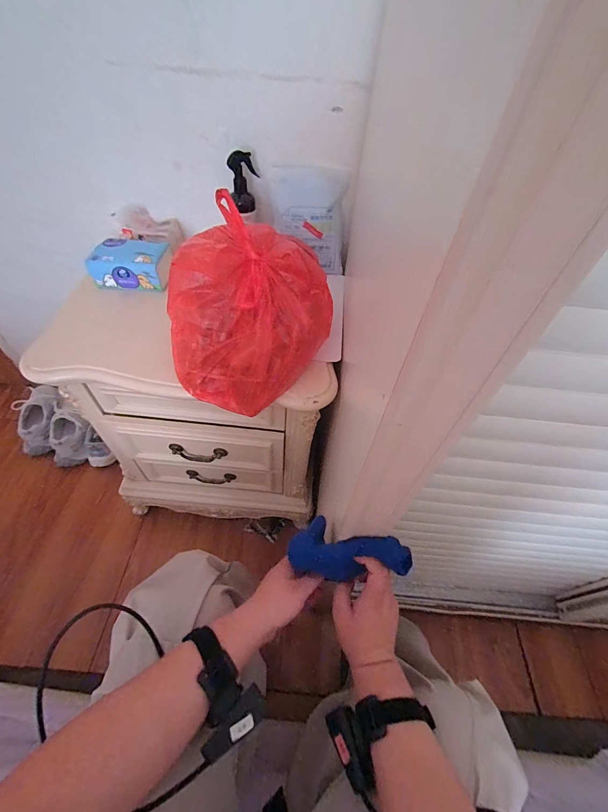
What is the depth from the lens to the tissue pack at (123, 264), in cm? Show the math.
Edge pixels: (85, 261), (169, 268)
Physical span across the line of sight ≈ 16.9 cm
Apparent span = sqrt((169 - 85)^2 + (268 - 261)^2) = 84 px
Focal length ≈ 340 px
Distance = focal length * physical span / apparent span = 340 * 16.9 / 84 = 68.4 cm
